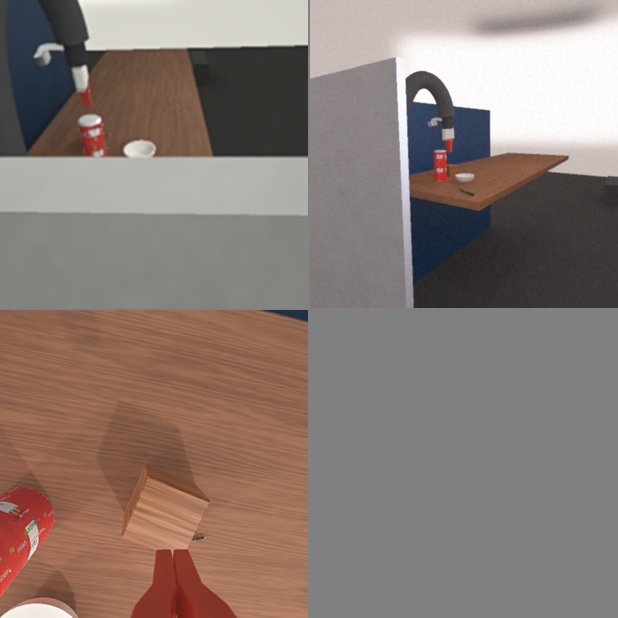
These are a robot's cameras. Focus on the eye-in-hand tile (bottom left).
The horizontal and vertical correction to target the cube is 0.1 centimetres left and 0.8 centimetres up.
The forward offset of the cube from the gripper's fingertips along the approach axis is 6.5 centimetres.
